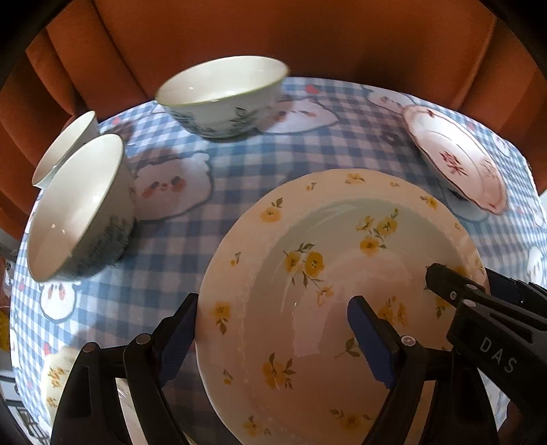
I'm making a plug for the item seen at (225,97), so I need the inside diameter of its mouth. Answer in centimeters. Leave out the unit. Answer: 11.5
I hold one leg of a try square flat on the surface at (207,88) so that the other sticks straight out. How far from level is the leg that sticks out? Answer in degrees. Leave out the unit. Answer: 30
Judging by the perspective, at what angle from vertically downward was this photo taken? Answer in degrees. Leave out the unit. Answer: 28
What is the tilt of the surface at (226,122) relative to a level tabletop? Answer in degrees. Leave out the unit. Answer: 70
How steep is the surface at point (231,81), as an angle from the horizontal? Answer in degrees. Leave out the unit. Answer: 58
